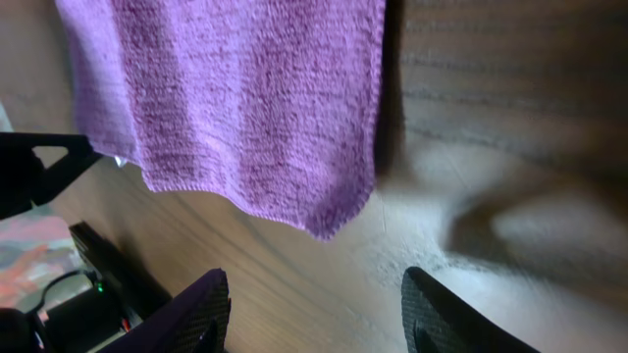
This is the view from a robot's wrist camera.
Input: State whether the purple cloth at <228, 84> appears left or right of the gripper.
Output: left
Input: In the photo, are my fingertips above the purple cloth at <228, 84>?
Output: no
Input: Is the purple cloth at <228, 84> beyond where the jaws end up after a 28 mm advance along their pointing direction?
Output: yes
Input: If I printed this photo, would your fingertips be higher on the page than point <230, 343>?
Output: yes
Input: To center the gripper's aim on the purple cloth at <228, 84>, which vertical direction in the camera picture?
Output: up
